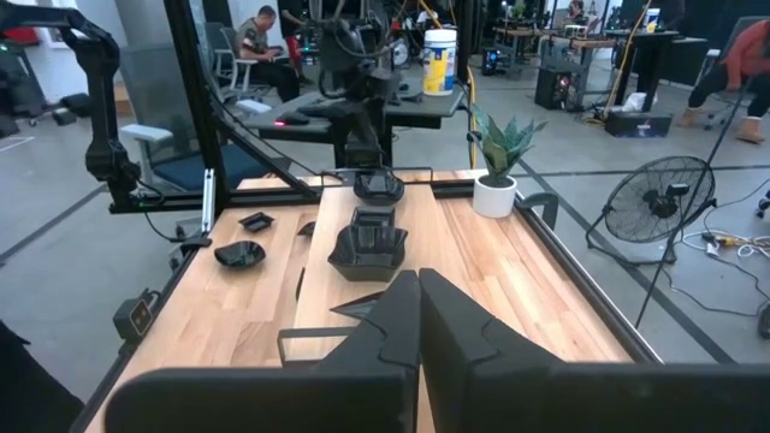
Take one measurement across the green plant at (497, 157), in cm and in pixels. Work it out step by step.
Actual size ≈ 14.5 cm
Opposite edges: (491, 186), (506, 125)
Apparent size = √((506 - 491)² + (186 - 125)²) = 63 px
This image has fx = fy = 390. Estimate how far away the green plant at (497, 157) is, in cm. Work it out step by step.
Distance = focal length × actual size / apparent size = 390 × 14.5 / 63 = 89.8 cm
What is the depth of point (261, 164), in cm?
92.9
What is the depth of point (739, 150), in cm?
367.7
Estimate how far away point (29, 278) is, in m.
2.06
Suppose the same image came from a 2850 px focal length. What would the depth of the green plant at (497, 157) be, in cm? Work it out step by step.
Distance = focal length × actual size / apparent size = 2850 × 14.5 / 63 = 656.0 cm
